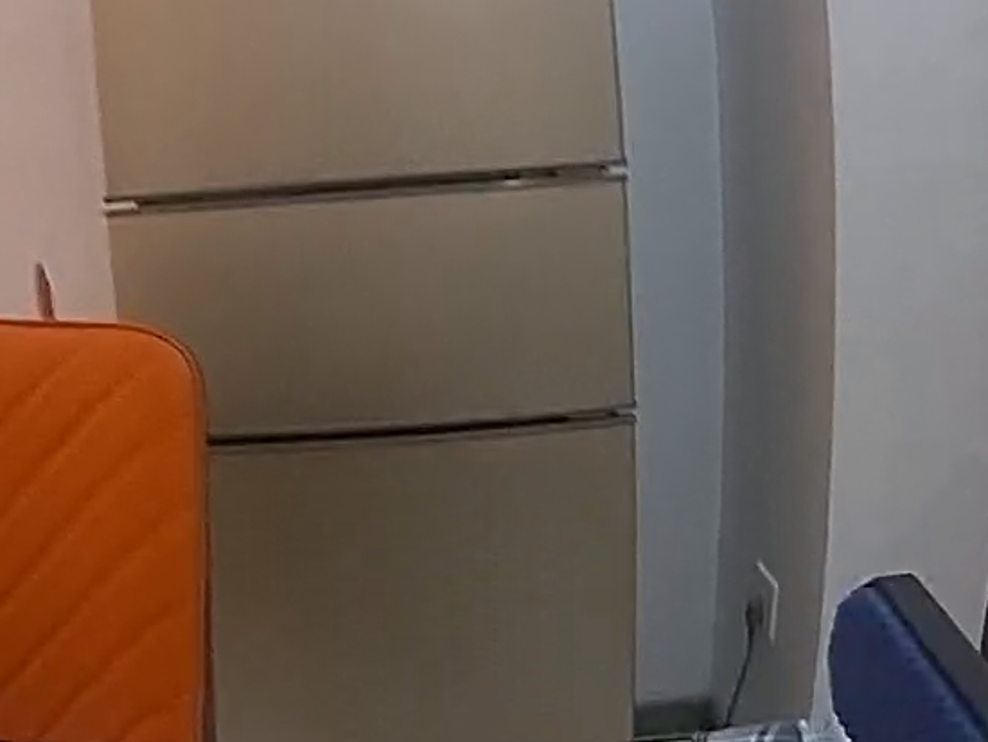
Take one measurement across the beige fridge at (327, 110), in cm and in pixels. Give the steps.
True size ≈ 51.0 cm
Edges: (103, 127), (617, 90)
Size in the image = √((617 − 103)² + (127 − 90)²) = 515 px
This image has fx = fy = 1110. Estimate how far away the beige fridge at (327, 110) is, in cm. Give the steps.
Distance = focal length × true size ÷ size in the image = 1110 × 51.0 ÷ 515 = 109.9 cm
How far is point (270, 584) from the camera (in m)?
1.12
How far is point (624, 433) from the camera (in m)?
1.09
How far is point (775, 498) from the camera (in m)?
1.38
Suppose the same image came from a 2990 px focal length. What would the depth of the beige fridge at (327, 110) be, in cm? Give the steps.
Distance = focal length × true size ÷ size in the image = 2990 × 51.0 ÷ 515 = 296.1 cm
